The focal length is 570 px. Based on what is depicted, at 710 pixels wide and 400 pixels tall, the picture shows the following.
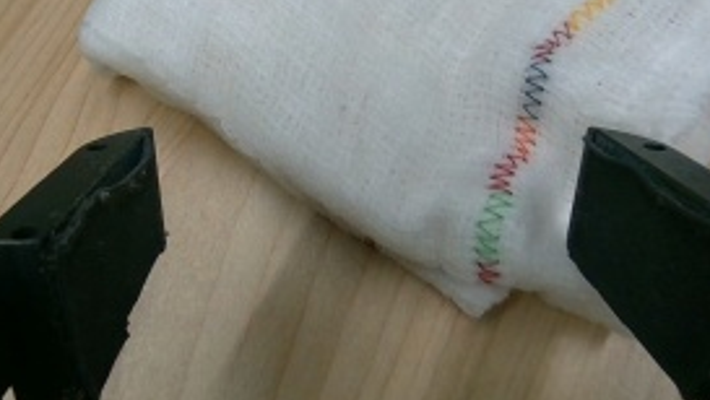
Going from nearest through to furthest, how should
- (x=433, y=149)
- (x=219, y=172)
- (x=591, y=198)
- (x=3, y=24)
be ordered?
1. (x=591, y=198)
2. (x=433, y=149)
3. (x=219, y=172)
4. (x=3, y=24)

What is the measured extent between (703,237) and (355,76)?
70mm

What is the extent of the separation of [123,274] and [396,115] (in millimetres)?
61

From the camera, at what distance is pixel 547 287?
0.352 ft

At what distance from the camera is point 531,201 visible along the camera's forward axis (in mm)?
103

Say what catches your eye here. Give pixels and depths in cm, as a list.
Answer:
- cloth (451,32): 11.7 cm

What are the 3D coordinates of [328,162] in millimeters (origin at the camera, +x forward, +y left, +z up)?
(117, 6, 8)

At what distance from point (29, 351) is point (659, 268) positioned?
0.08 m

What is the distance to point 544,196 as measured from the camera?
10.3 centimetres

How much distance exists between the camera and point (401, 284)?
0.409 ft

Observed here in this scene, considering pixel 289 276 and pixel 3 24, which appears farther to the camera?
pixel 3 24

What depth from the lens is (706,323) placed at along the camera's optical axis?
0.07 m

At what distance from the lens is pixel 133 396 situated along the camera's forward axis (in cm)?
12.0

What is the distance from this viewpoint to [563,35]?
11.2cm

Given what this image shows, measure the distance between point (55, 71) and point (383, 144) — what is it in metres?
0.10

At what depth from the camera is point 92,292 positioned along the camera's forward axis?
7.2 centimetres

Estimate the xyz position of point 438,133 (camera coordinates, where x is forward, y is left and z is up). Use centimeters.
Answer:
(11.2, -1.6, 1.3)
